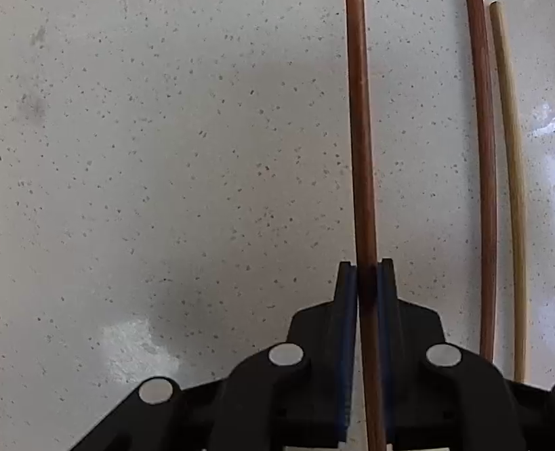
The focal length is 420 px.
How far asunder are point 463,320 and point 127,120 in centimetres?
16.4

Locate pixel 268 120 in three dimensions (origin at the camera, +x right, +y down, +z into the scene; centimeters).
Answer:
(-0.4, -4.1, 16.0)

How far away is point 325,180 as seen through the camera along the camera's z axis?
6.41 inches

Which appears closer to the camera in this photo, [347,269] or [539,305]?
[347,269]

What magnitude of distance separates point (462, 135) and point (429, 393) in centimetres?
13.6

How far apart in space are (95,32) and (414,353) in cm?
16.7

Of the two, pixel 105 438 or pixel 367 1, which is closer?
pixel 105 438

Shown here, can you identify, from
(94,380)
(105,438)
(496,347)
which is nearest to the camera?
(105,438)

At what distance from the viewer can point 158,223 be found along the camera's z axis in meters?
0.155

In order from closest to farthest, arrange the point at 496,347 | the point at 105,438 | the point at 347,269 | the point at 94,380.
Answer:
the point at 105,438 < the point at 347,269 < the point at 94,380 < the point at 496,347

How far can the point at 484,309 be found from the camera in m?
0.167

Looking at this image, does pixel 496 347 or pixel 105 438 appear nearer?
pixel 105 438

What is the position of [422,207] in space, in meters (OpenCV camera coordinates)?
(0.061, -0.007, 0.167)

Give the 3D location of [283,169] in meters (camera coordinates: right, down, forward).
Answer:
(0.002, -0.021, 0.161)

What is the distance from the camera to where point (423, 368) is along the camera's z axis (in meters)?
0.074

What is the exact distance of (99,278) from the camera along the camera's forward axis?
0.151m

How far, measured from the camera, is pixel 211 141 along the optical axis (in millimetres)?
158

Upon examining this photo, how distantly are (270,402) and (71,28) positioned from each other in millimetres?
165

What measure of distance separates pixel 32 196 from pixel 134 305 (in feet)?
0.196

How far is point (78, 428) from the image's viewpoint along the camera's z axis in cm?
14.8

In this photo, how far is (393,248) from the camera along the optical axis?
6.51 inches

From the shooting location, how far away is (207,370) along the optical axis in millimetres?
155
